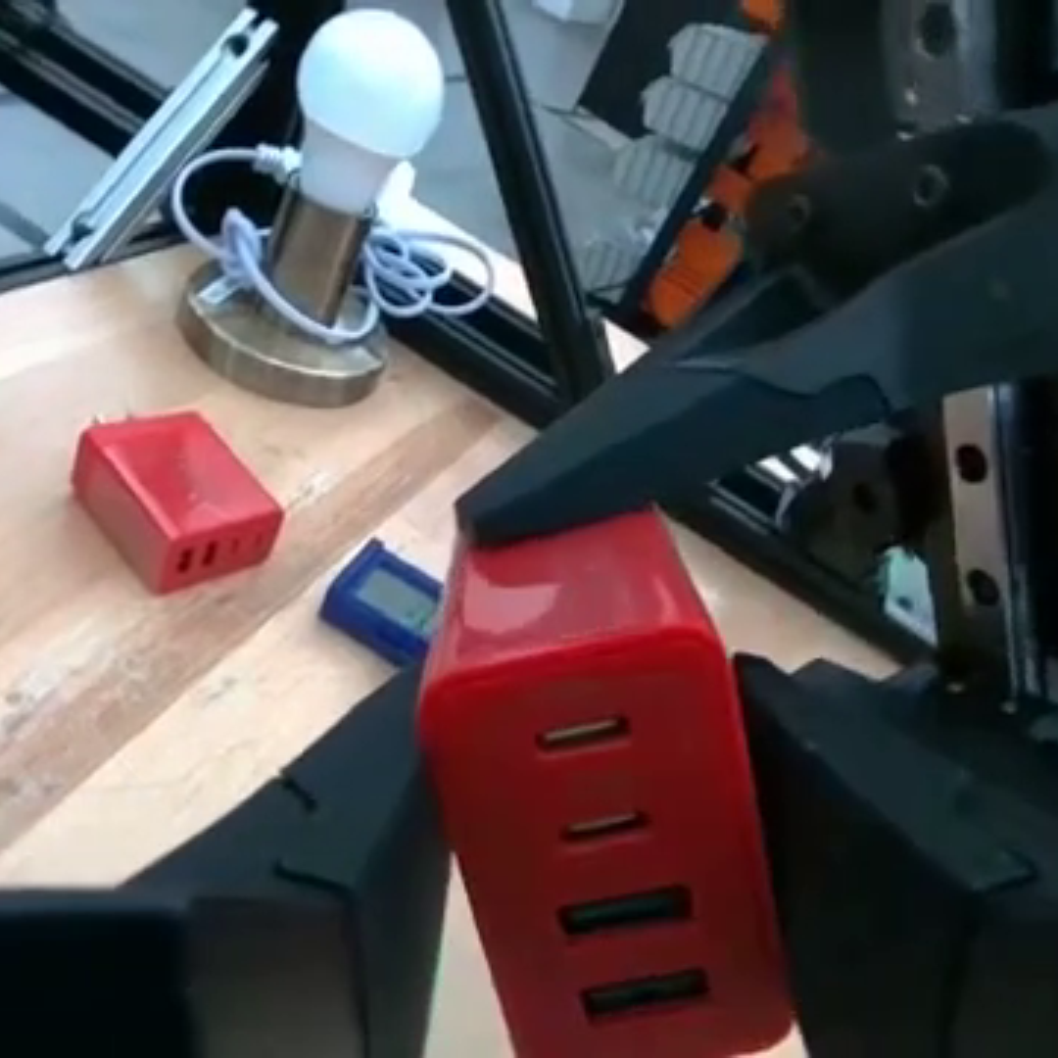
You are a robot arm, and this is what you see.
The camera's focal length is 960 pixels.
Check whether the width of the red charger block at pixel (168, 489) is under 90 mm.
yes
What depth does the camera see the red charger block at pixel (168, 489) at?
~302 mm
